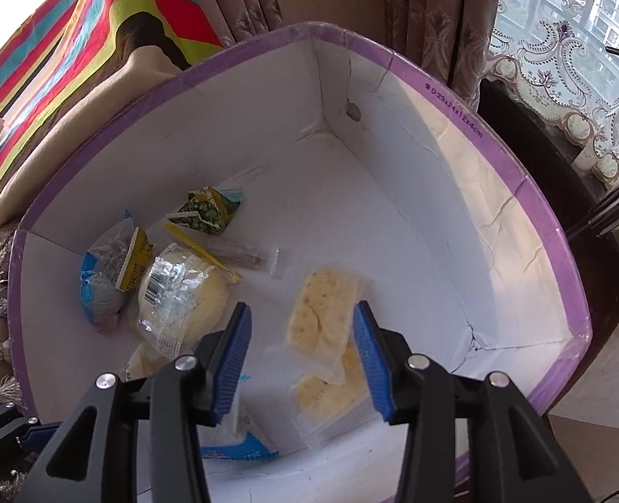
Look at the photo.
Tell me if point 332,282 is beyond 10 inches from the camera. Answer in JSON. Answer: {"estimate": false}
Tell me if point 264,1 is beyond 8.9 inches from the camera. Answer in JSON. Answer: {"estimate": true}
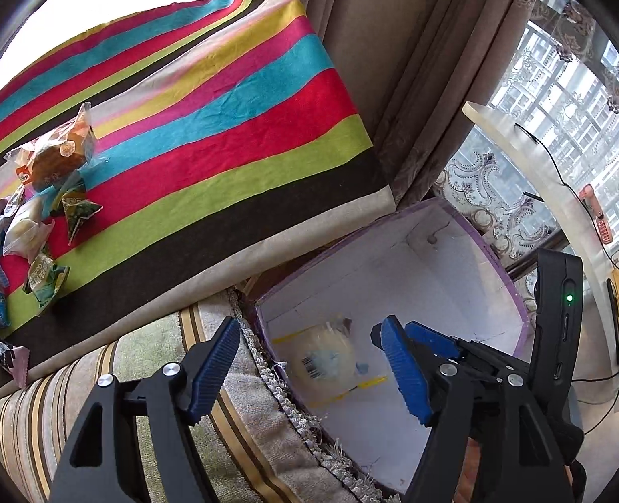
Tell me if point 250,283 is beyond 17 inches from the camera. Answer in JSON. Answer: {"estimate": false}
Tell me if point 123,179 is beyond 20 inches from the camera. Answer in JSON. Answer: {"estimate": false}
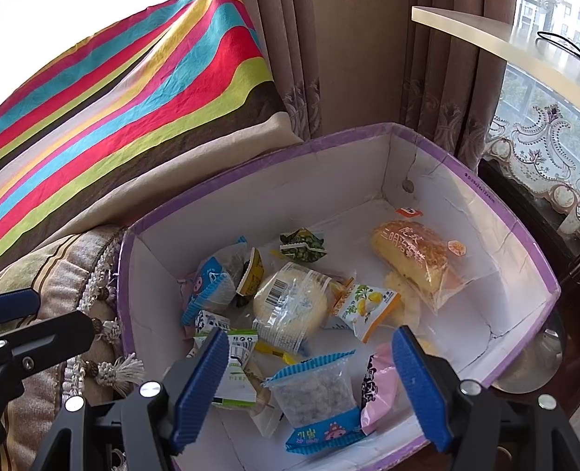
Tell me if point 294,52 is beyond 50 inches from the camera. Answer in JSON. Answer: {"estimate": false}
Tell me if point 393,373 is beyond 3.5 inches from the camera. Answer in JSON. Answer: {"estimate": true}
